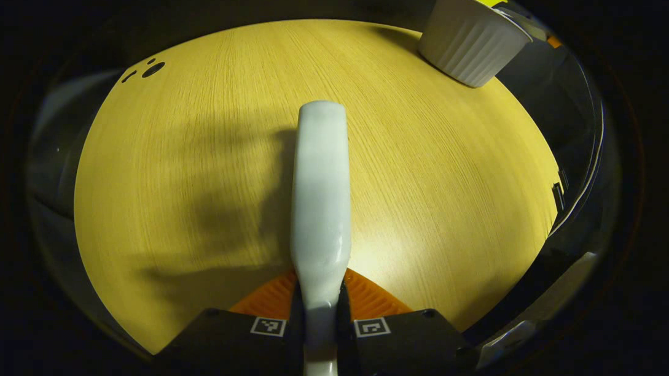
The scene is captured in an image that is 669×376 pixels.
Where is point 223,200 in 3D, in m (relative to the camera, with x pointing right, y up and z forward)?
(-0.096, -0.014, 0.152)

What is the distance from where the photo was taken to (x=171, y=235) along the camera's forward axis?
0.436 feet

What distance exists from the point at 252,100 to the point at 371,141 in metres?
0.139

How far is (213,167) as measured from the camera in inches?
6.17

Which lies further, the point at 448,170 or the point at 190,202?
the point at 448,170

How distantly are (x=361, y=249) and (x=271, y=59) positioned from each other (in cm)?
28.9

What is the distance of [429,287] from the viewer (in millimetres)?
160

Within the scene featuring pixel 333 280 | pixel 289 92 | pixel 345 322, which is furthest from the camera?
pixel 289 92

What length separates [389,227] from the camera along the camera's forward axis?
171mm

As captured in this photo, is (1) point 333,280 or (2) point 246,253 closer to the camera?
(1) point 333,280

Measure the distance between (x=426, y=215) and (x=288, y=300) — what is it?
152 mm

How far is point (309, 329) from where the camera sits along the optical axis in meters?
0.090

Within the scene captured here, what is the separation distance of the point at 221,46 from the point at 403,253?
42.8 cm

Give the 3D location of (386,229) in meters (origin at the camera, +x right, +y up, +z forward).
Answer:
(0.047, -0.043, 0.170)

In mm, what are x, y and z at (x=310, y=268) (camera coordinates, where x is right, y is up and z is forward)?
(-13, -52, 102)

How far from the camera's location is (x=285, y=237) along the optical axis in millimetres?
155

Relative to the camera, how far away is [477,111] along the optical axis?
0.247m

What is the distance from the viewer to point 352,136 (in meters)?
0.191

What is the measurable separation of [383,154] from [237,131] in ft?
0.485

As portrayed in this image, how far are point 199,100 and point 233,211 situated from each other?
0.161 metres

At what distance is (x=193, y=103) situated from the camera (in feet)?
0.557

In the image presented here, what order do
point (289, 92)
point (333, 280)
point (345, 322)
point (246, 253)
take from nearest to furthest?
point (345, 322) < point (333, 280) < point (246, 253) < point (289, 92)
